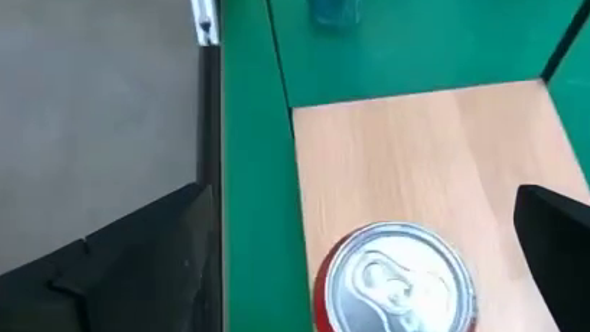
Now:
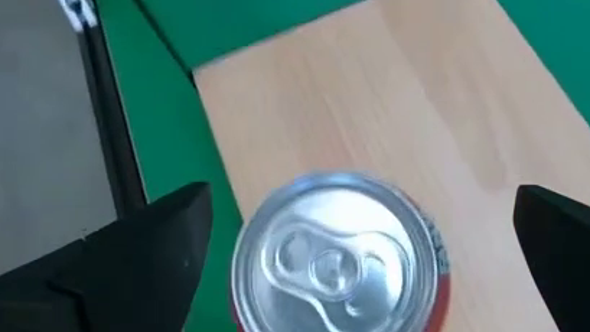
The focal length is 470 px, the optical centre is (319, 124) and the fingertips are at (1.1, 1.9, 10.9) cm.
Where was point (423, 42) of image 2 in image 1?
[488, 139]
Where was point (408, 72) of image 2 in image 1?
[469, 159]
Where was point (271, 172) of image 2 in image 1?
[339, 204]
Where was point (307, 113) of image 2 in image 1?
[379, 168]
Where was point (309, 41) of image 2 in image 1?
[394, 111]
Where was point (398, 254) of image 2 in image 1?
[446, 293]
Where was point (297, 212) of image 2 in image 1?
[379, 247]
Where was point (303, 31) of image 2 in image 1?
[391, 102]
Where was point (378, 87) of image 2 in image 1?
[441, 164]
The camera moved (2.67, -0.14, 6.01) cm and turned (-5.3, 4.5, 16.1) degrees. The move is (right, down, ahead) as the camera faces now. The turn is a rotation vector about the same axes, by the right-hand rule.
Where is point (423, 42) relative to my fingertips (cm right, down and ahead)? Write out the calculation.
Same point in image 1: (488, 139)
Lens distortion: small
With the camera's turn undone = (488, 139) rotated by (5.3, -4.5, -16.1) degrees = (440, 55)
Disparity in x = 440 − 423 = 17 px
Pixels from centre = 440 − 319 = 121 px
Depth = (focal length × move right − pixels from centre × move ahead) / disparity = (470 × 2.67 − 121 × 6.01) / 17 = (1254.9 − 727.21) / 17 = 527.69 / 17 = 31.0 cm
Right of the camera = (x − centre x) × depth / focal length = (423 − 319) × 31.0 / 470 = 6.9 cm
Down from the camera = (y − centre y) × depth / focal length = (42 − 124) × 31.0 / 470 = -5.4 cm
Offset = (right, down, depth) − fingertips = (6.9, -5.4, 31.0) − (1.1, 1.9, 10.9) = (5.8, -7.3, 20.1) cm
Would the fingertips close on that exact spot? no
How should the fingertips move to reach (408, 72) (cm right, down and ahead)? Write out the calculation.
Same point in image 1: (469, 159)
Lens distortion: small
With the camera's turn undone = (469, 159) rotated by (5.3, -4.5, -16.1) degrees = (428, 79)
Disparity in x = 428 − 408 = 20 px
Pixels from centre = 428 − 319 = 109 px
Depth = (focal length × move right − pixels from centre × move ahead) / disparity = (470 × 2.67 − 109 × 6.01) / 20 = (1254.9 − 655.09) / 20 = 599.81 / 20 = 30.0 cm
Right of the camera = (x − centre x) × depth / focal length = (408 − 319) × 30.0 / 470 = 5.7 cm
Down from the camera = (y − centre y) × depth / focal length = (72 − 124) × 30.0 / 470 = -3.3 cm
Offset = (right, down, depth) − fingertips = (5.7, -3.3, 30.0) − (1.1, 1.9, 10.9) = (4.6, -5.2, 19.1) cm
Would the fingertips close on that exact spot? no
